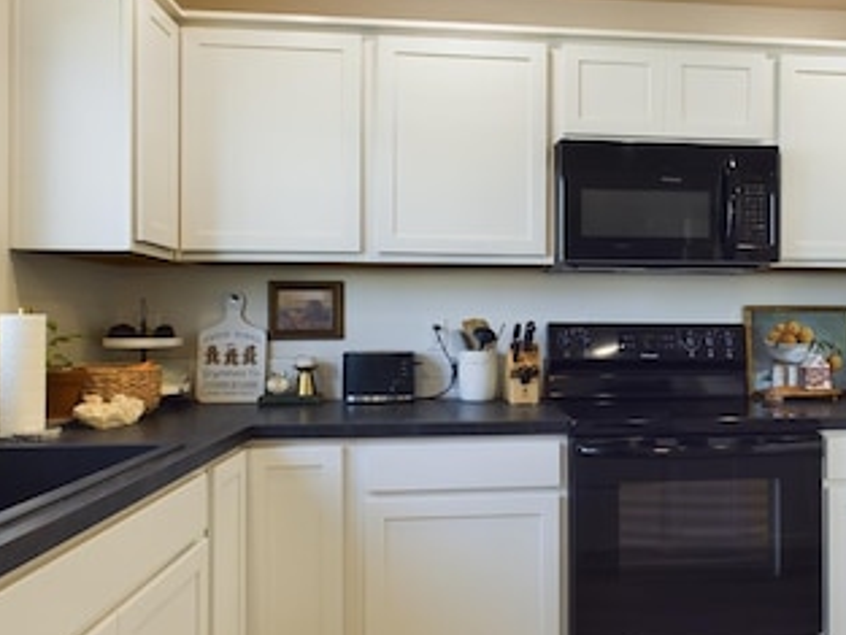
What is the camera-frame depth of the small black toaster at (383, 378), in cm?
262.3
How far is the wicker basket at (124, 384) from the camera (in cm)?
227.5
